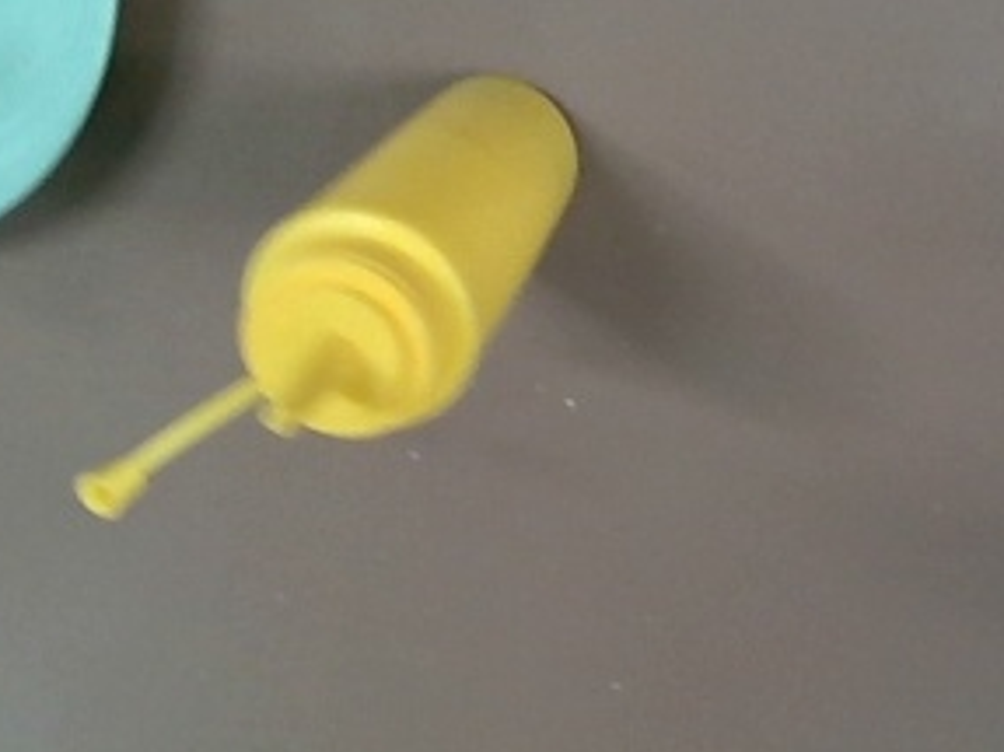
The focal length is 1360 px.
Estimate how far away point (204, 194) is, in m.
0.412
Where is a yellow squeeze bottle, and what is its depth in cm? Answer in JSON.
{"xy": [376, 295], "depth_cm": 25.7}
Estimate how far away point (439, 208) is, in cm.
28.7
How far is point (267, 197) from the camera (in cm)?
41.0
